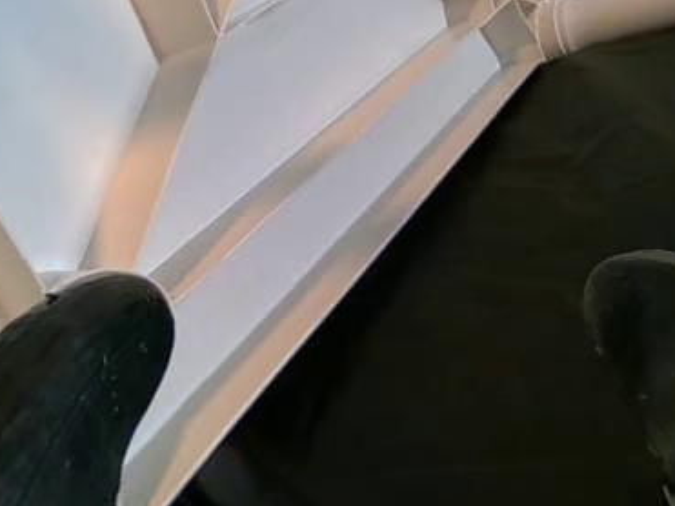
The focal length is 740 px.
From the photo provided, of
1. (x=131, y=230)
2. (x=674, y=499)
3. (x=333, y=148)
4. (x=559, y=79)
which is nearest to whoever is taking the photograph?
(x=674, y=499)

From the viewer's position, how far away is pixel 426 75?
441 mm

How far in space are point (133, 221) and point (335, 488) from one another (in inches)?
4.52

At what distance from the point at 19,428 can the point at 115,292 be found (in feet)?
0.09

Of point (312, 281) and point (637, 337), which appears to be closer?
point (637, 337)

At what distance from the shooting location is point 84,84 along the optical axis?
0.27 meters

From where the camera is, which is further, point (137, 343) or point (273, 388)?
point (273, 388)

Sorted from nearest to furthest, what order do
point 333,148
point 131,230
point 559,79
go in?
point 131,230, point 333,148, point 559,79

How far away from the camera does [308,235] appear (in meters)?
0.35

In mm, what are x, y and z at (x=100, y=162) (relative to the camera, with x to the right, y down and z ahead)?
(-87, -34, 267)

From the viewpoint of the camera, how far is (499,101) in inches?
19.62

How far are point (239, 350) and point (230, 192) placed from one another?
68 mm

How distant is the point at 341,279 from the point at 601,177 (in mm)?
160

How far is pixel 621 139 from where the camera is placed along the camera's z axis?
0.43m

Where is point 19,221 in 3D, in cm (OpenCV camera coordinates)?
(-10.6, -1.1, 24.1)

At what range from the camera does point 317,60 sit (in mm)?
367

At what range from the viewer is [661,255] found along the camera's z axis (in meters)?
0.09

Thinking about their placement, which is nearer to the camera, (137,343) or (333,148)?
(137,343)

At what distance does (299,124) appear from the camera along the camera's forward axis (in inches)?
13.91

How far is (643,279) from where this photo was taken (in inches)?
3.62

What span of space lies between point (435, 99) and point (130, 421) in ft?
1.26

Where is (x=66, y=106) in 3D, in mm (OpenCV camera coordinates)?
(-97, -53, 259)

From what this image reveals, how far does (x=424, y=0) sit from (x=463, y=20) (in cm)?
4.9
